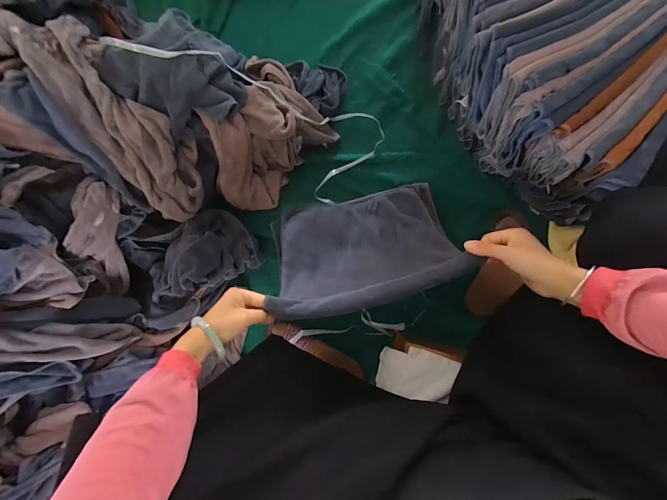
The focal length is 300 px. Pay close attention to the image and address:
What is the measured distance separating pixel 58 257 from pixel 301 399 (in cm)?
47.4

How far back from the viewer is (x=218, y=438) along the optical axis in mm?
360

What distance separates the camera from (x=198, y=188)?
1.942ft

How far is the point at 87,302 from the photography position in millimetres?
553

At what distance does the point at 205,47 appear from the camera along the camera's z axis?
0.551 metres

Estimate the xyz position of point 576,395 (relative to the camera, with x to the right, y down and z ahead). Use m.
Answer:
(0.280, 0.168, 0.342)

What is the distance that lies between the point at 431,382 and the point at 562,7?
549 mm

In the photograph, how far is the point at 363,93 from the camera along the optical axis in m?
0.723

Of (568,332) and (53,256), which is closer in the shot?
(568,332)

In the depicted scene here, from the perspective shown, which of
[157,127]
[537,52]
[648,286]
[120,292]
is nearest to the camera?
[648,286]

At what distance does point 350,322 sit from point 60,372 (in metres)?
0.534

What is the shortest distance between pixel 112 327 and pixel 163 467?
375mm

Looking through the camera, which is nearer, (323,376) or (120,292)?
(323,376)

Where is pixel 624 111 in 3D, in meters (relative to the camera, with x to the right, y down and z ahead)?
(0.345, -0.165, 0.353)

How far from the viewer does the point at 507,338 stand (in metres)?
0.422

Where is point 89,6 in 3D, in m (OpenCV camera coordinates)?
(-0.563, -0.563, 0.687)

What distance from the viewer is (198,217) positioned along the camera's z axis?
2.037 feet

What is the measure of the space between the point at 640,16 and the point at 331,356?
0.671 m

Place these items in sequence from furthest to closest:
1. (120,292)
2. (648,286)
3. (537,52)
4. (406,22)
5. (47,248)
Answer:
(406,22) → (120,292) → (47,248) → (537,52) → (648,286)

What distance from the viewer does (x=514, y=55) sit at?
0.381 meters

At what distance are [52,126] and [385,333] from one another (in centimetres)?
72.7

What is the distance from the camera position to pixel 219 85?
550 mm

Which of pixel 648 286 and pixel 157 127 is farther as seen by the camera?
pixel 157 127
